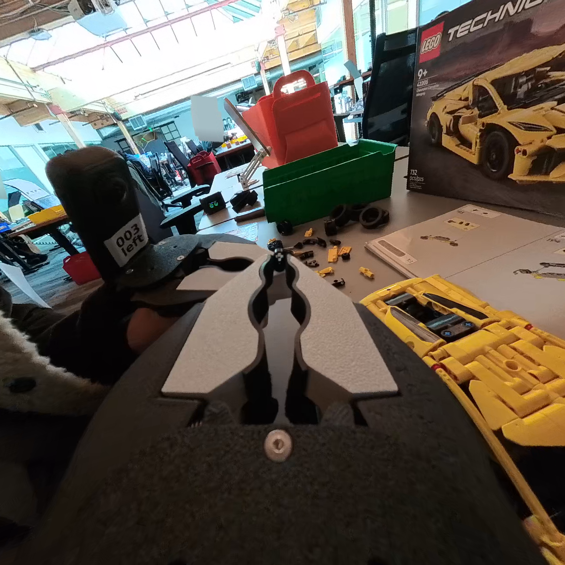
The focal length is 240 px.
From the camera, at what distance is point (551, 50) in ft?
0.887

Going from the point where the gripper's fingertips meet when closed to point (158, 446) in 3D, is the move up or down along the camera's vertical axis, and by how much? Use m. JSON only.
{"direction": "down", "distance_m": 0.049}

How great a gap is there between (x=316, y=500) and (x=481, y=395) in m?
0.130

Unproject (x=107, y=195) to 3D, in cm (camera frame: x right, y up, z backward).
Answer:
(-11.8, 5.9, -16.1)

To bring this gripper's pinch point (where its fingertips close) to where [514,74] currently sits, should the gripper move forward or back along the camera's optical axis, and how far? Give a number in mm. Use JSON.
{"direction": "forward", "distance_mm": 153}

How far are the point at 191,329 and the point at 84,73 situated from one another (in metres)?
7.123

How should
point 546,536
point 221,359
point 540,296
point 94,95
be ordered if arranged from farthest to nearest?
point 94,95 → point 540,296 → point 546,536 → point 221,359

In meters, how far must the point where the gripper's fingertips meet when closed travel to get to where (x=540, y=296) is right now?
0.247

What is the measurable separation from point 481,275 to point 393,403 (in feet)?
0.940

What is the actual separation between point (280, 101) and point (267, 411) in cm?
102.4

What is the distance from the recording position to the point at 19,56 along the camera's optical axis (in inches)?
153.31

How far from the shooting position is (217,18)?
15.137ft

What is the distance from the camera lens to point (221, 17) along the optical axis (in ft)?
15.186

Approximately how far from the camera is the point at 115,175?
0.161 meters

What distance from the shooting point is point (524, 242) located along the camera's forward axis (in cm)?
29.2

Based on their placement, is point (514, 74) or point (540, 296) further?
point (514, 74)

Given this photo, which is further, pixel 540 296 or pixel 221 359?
pixel 540 296

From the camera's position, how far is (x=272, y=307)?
0.341 m

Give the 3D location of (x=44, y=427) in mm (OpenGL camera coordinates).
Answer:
(-221, -135, -221)

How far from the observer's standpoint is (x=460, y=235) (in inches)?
13.44

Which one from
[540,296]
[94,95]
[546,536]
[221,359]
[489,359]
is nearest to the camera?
[221,359]

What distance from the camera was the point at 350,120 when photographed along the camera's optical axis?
327.5 cm

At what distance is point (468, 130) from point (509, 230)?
18.0cm

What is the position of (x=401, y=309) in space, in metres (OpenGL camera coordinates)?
(0.106, -0.024, -0.212)

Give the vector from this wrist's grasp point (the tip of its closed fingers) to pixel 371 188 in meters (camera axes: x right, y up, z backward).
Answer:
(0.195, 0.189, -0.363)

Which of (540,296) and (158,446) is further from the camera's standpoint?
(540,296)
